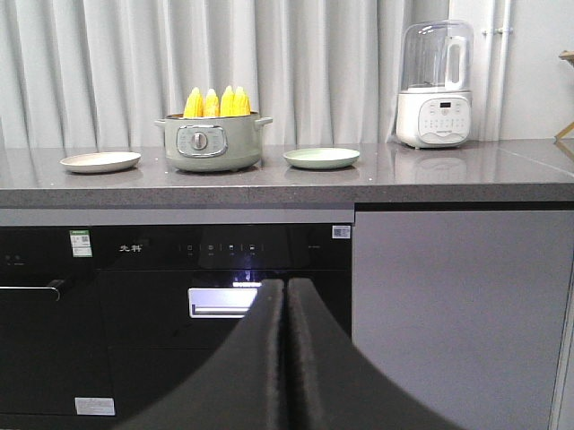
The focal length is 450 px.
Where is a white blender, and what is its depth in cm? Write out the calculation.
Position in the image: (433, 85)
Endpoints: (432, 147), (434, 22)
Apparent span = √((434 - 432)² + (147 - 22)²) = 125 px
Real span ≈ 35.9 cm
Distance from the camera = focal length × real span / apparent span = 450 × 35.9 / 125 = 129.2 cm
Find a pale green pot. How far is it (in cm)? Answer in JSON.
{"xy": [212, 144], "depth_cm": 101.9}
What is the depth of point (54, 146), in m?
1.618
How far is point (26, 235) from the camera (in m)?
1.016
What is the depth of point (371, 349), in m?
1.032
